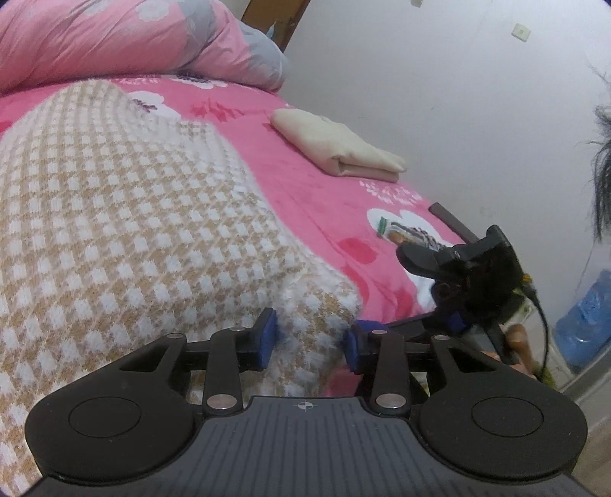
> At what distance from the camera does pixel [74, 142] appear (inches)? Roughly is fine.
5
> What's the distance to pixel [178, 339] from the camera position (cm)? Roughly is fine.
9
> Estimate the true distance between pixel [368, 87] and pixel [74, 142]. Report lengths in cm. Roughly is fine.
155
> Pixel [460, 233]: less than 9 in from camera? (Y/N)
N
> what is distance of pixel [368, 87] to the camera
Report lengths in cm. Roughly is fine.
135
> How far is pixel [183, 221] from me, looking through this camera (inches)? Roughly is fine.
6
